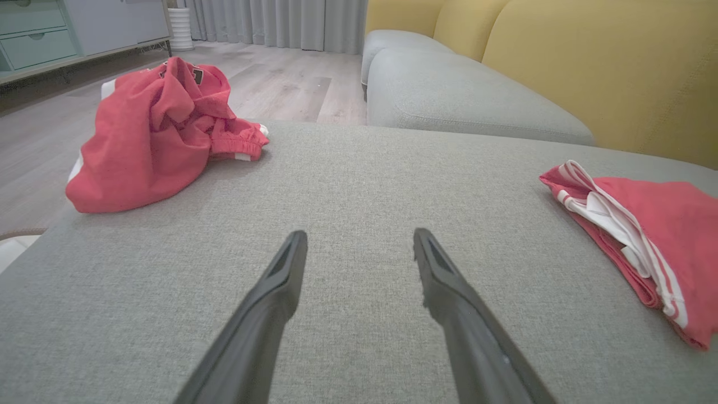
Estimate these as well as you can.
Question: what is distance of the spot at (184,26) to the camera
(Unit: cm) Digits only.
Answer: 266.9

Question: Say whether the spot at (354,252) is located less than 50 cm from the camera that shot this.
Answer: Yes.

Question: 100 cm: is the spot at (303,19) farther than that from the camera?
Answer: Yes.

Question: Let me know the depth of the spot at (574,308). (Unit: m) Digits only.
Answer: 0.202

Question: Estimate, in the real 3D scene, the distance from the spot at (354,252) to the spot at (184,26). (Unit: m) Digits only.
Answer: 3.581

